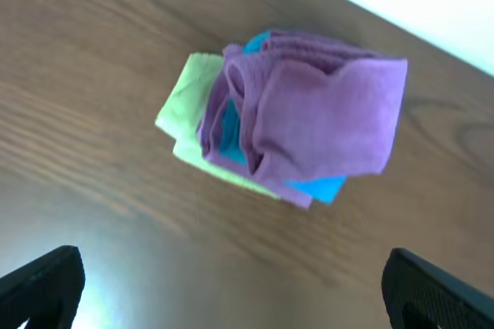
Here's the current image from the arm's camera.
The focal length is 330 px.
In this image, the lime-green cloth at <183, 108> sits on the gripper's left.
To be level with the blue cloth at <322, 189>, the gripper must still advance twenty centimetres.
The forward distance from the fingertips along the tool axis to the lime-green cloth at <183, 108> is twenty-four centimetres.
